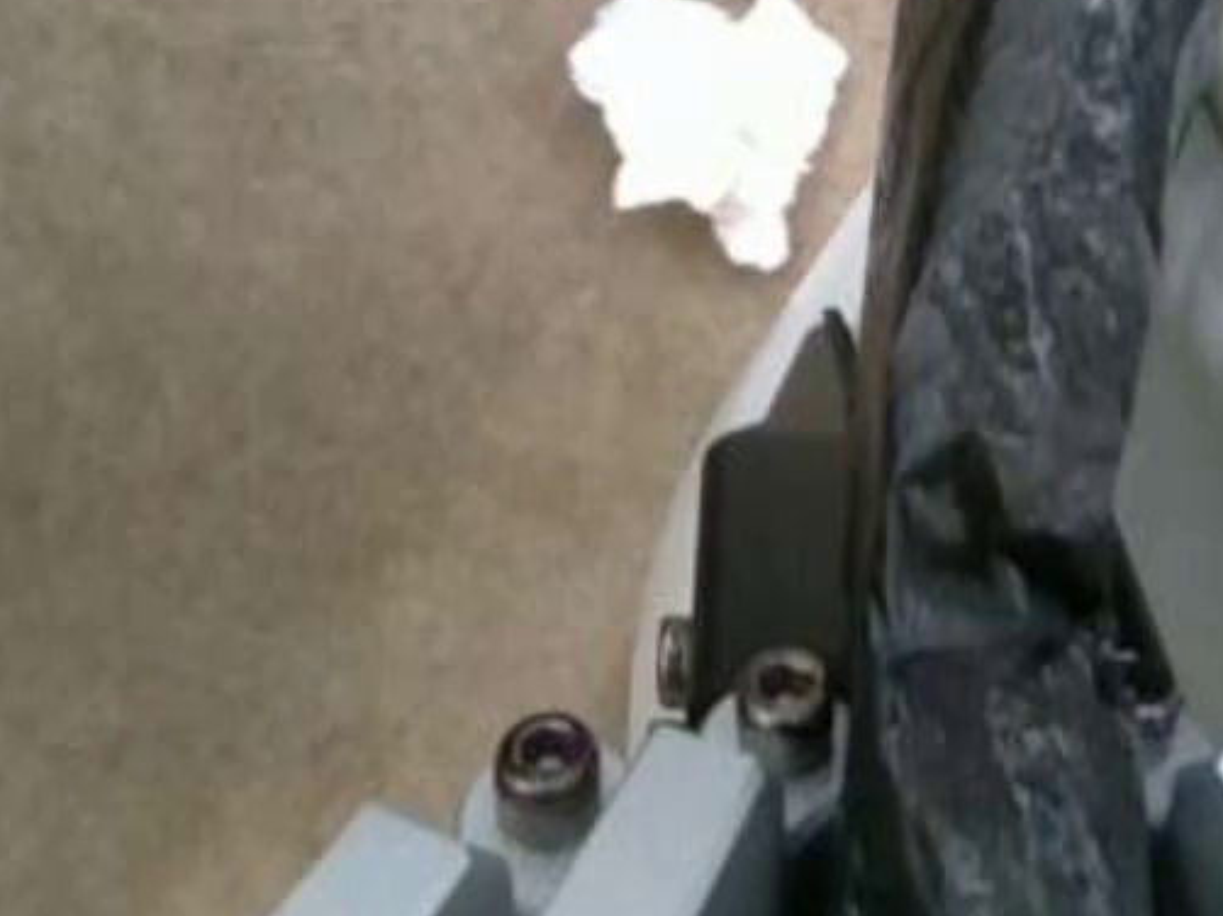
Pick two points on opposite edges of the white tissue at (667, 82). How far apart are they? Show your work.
True size ≈ 9.7 cm
Opposite edges: (570, 52), (823, 131)
Size in the image = √((823 - 570)² + (131 - 52)²) = 265 px
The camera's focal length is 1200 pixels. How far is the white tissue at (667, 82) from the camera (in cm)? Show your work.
Depth = focal length · true size / size in the image = 1200 · 9.7 / 265 = 43.9 cm
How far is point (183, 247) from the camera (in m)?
0.403
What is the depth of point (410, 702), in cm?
37.7
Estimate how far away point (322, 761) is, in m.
0.368
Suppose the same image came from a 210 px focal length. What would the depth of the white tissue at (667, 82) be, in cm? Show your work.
Depth = focal length · true size / size in the image = 210 · 9.7 / 265 = 7.7 cm
